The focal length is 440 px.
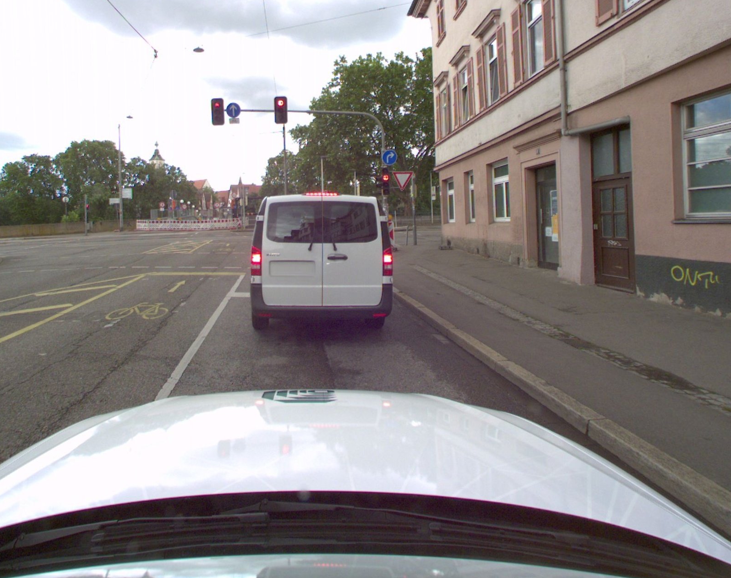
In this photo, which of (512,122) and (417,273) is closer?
(417,273)

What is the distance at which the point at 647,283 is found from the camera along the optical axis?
27.5 feet

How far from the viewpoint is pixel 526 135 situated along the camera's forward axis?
11592mm

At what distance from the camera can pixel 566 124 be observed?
31.7 ft

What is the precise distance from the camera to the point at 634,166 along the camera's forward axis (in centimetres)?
823

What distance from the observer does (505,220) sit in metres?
13.9

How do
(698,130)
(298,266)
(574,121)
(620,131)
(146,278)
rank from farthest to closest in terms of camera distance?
(146,278) > (574,121) > (620,131) > (698,130) > (298,266)

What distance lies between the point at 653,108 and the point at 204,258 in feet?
42.0

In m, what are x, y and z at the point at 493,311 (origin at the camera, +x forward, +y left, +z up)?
(7.44, -1.90, -0.30)

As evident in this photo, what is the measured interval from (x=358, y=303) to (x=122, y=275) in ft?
26.4

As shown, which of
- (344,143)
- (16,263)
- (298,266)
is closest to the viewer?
(298,266)

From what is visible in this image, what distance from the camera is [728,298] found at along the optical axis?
6984mm

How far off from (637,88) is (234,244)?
17.7 metres

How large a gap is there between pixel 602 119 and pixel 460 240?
879 centimetres

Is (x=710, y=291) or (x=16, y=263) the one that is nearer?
(x=710, y=291)

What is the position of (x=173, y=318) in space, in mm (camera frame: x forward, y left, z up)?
(6671, 3015, -473)

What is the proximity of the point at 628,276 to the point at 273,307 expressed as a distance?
6.98 m

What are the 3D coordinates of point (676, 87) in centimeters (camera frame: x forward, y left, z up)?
(723, -462, 306)

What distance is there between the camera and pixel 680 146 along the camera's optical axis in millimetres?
7502

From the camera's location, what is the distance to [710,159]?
280 inches

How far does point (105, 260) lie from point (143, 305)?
28.5ft

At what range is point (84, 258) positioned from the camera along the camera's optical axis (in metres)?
15.4
